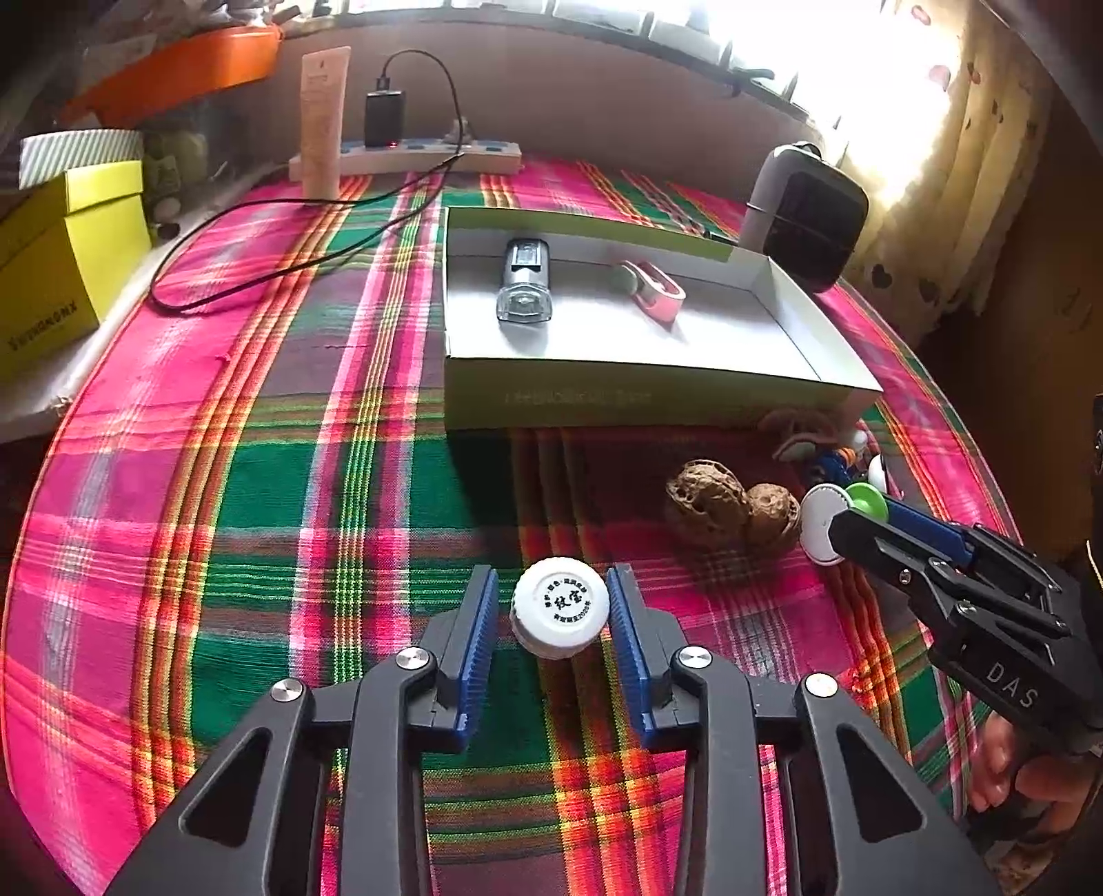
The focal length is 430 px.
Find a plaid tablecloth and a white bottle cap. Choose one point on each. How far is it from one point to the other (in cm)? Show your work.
Plaid tablecloth: at (289, 524), depth ≈ 12.4 cm
White bottle cap: at (559, 607), depth ≈ 10.9 cm
Difference in the image plane ≈ 9.2 cm
Depth difference = 12.4 - 10.9 = 1.5 cm
Straight-line distance = √(difference in the image plane² + depth difference²) = √(9.2² + 1.5²) = 9.3 cm
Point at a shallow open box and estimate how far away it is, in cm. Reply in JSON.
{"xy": [621, 400], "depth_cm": 16.0}
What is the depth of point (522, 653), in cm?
11.7
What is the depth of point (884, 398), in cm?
26.0
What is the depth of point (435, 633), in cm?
8.8
